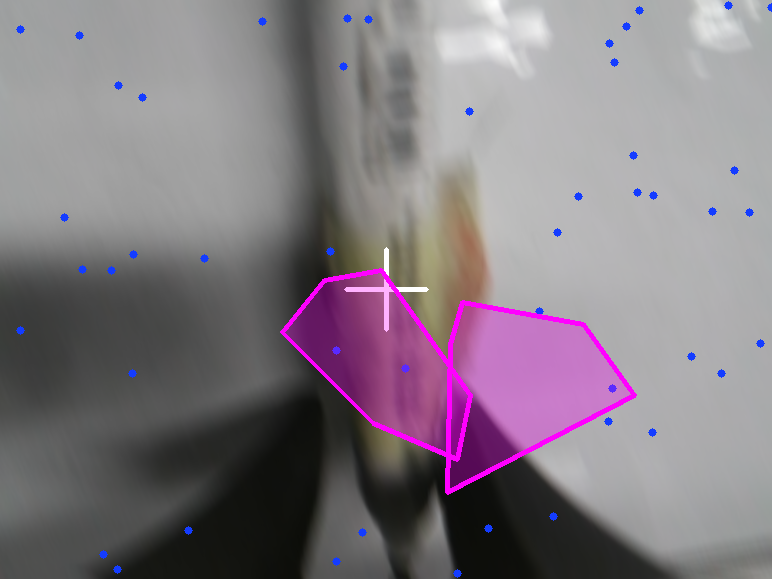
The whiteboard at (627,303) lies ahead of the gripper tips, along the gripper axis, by 1.8 cm.
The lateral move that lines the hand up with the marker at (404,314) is 0.3 cm right.
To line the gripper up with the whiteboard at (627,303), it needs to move 5.2 cm right.
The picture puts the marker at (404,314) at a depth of 8.7 cm.
